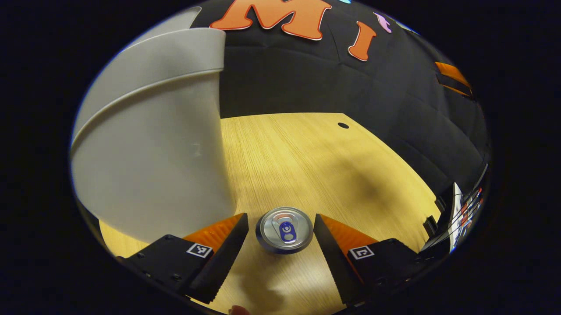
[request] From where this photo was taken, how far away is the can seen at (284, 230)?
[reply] 0.119 m or so.
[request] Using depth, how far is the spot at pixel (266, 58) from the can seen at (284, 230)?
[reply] Estimated: 0.497 m.
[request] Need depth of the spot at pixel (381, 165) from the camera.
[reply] The depth is 0.369 m.
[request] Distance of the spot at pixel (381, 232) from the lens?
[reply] About 0.200 m.
